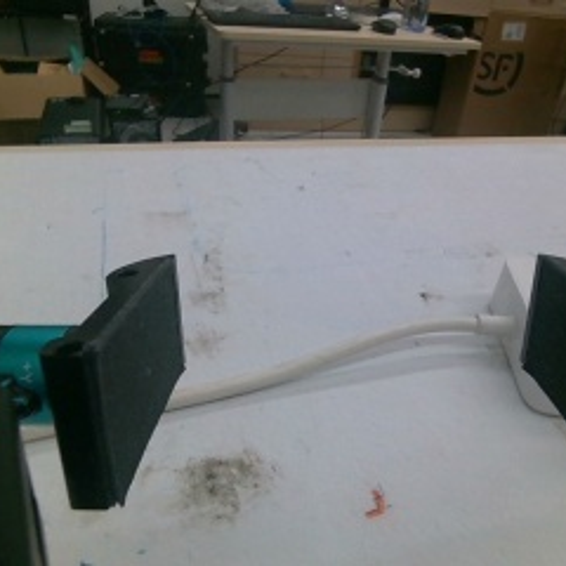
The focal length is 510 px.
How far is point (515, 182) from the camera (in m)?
0.454
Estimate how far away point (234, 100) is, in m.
1.855
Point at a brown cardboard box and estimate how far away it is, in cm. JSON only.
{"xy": [501, 90], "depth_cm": 258.6}
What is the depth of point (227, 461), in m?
0.187
